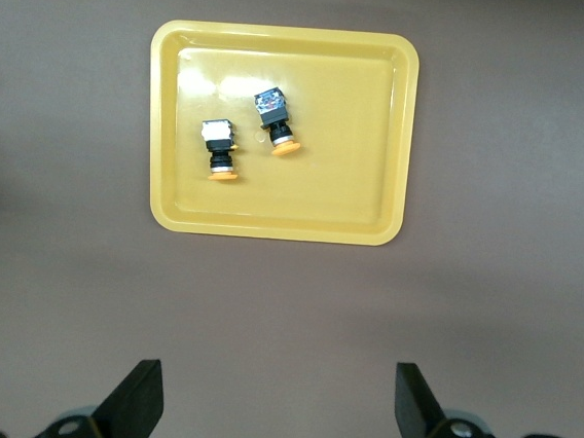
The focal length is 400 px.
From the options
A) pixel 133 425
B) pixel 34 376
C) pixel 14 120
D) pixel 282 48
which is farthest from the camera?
pixel 34 376

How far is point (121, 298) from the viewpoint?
0.583 meters

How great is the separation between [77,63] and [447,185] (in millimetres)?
521

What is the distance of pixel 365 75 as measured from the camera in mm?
518

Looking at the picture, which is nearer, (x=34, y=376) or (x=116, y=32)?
(x=116, y=32)

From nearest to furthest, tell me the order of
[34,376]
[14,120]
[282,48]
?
[282,48] < [14,120] < [34,376]

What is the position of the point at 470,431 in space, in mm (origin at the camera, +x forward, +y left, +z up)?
(100, -46, -55)

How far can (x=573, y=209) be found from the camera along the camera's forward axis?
524mm

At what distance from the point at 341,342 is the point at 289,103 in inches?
13.53

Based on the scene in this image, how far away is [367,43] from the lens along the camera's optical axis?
1.611ft

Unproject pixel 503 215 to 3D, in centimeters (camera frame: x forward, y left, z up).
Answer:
(53.1, -29.0, 0.5)

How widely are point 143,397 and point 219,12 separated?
0.506 m

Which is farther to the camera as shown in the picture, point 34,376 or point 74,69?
point 34,376

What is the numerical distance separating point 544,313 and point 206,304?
485 mm

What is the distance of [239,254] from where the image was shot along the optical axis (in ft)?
1.845

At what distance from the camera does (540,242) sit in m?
0.533

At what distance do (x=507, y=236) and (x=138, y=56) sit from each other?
55.4 centimetres

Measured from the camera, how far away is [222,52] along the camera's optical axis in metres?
0.525

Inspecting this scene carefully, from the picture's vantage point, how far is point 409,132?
1.651 ft

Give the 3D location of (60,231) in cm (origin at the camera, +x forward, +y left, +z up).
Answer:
(57.4, 32.8, -1.8)

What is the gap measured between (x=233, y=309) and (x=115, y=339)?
184 millimetres

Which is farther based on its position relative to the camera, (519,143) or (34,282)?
(34,282)

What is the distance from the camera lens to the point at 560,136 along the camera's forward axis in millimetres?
512
